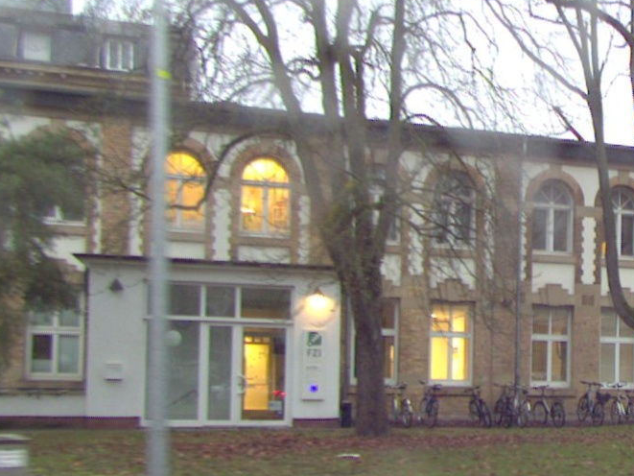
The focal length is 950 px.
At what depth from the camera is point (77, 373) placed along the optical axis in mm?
24972

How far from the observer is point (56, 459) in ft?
46.0

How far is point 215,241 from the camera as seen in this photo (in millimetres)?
25397

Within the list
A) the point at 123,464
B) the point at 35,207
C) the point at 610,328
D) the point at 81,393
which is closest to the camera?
the point at 123,464

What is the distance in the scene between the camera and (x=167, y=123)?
6.62 m

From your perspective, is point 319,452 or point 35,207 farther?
point 35,207

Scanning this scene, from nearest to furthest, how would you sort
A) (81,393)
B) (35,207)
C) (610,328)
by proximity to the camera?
(35,207)
(81,393)
(610,328)

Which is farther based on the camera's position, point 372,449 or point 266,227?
point 266,227

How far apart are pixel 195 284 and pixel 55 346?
3537 millimetres

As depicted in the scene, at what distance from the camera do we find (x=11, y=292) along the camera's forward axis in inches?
828

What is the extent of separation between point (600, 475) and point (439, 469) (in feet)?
6.50

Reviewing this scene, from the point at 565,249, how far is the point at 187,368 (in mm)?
10637

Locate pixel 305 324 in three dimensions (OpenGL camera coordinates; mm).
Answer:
(-240, -1989, -23314)

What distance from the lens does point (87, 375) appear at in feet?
74.8

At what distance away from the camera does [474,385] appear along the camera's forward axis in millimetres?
24796

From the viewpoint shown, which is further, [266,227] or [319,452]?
[266,227]

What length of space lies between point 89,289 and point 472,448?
37.4 feet

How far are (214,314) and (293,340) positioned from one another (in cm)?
267

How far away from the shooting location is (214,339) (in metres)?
25.1

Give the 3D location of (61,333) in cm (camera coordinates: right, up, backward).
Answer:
(-602, -232, -2512)

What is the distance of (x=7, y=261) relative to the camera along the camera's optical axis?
1731 centimetres

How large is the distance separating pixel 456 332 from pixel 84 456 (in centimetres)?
1345

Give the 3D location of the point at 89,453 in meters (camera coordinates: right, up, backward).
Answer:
(-3.27, -3.08, -14.87)
